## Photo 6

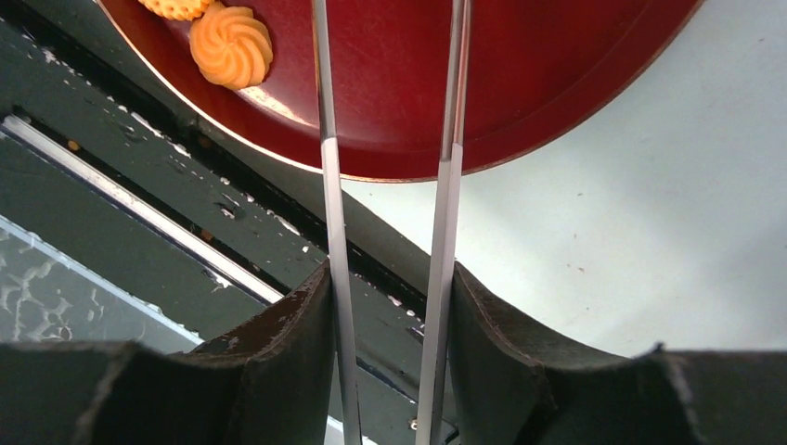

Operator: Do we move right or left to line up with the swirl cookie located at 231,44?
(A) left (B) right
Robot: (A)
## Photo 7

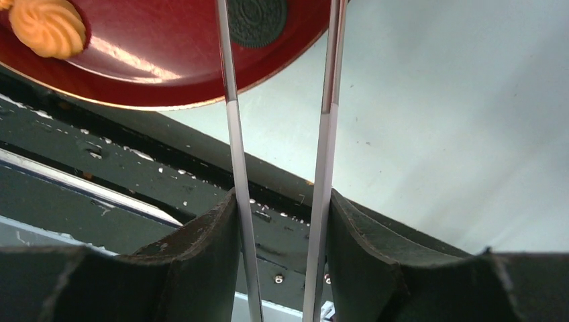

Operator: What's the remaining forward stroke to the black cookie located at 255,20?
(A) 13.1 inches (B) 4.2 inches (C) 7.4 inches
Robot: (B)
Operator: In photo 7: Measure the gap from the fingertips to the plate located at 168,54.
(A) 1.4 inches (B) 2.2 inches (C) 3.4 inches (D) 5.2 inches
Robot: (D)
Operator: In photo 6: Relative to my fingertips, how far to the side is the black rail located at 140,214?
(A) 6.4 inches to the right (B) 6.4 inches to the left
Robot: (B)
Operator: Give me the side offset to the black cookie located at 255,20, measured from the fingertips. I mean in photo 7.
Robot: 0.7 inches to the left
